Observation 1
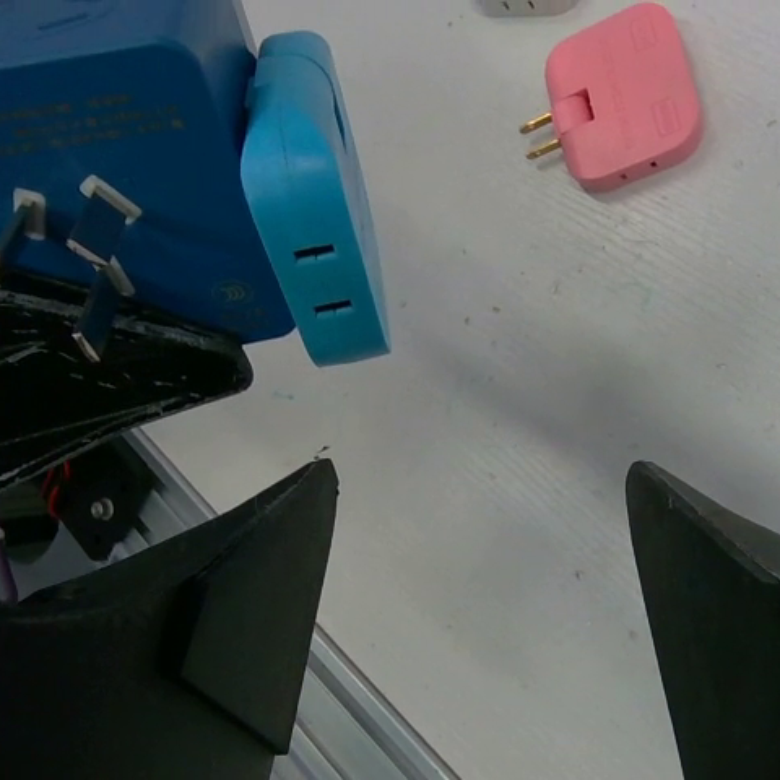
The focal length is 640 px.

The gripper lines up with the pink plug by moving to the right.
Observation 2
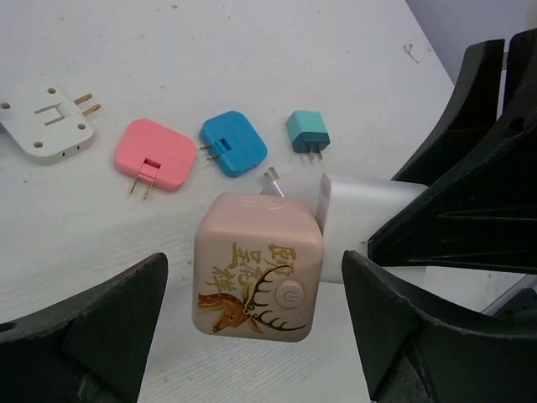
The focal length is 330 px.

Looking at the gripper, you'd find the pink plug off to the left in this shot.
